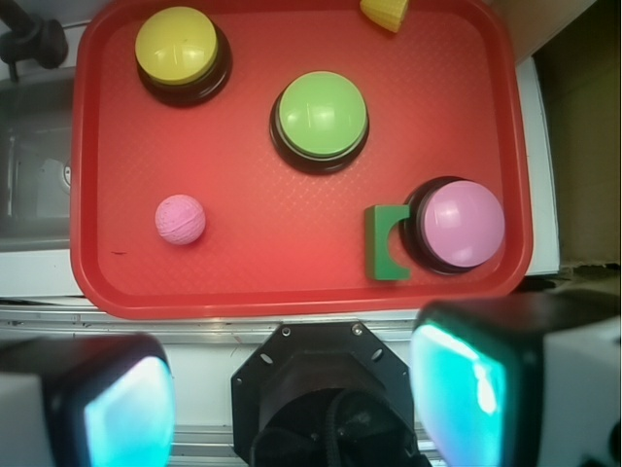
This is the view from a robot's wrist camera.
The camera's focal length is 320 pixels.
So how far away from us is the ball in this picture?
Around 26.2 centimetres.
